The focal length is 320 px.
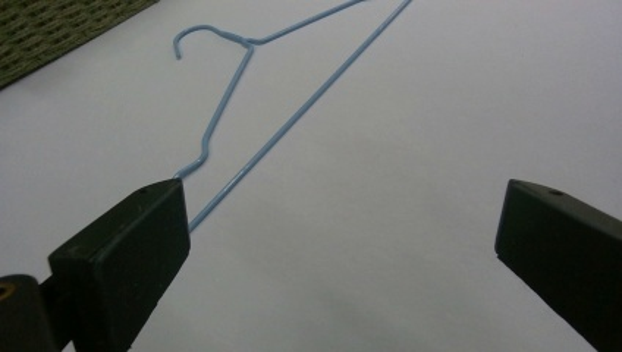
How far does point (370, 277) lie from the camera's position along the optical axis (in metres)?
0.177

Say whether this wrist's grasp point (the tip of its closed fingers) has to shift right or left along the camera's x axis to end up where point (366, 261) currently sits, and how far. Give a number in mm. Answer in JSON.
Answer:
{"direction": "right", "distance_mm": 23}

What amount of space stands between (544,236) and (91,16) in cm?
47.2

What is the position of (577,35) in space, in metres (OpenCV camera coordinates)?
(0.229, -0.120, 0.272)

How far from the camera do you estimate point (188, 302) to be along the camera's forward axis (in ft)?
0.592

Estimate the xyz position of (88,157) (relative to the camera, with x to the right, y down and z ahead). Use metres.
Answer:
(-0.182, -0.015, 0.260)

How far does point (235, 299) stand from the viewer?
0.586 ft

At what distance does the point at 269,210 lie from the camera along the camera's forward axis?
0.688 feet

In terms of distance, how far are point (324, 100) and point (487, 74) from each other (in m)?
0.134

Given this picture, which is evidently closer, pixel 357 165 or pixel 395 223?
pixel 395 223

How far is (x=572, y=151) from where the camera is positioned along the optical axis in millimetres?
207

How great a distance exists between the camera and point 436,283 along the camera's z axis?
170 millimetres

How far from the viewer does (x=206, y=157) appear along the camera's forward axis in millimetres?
243

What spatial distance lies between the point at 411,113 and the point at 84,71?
0.339m

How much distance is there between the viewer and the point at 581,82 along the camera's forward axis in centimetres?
24.0

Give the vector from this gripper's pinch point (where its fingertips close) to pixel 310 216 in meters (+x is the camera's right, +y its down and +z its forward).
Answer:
(-0.009, 0.019, 0.091)

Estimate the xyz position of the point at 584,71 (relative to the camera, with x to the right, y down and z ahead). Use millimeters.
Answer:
(213, -81, 246)

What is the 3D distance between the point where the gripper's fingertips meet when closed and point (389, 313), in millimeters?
89

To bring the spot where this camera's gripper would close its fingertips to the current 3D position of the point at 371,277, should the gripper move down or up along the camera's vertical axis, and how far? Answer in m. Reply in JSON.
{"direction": "down", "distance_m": 0.050}

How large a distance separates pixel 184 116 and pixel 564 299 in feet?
0.902

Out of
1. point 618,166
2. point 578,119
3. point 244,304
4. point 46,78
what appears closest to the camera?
point 244,304

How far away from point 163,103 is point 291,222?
0.580 ft

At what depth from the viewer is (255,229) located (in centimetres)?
20.3

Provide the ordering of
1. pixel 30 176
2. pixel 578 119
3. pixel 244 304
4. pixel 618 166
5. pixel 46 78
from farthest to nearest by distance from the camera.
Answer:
pixel 46 78 > pixel 30 176 > pixel 578 119 > pixel 618 166 > pixel 244 304

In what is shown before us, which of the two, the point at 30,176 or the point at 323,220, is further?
the point at 30,176

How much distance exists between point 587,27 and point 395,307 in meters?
0.300

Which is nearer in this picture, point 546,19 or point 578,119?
point 578,119
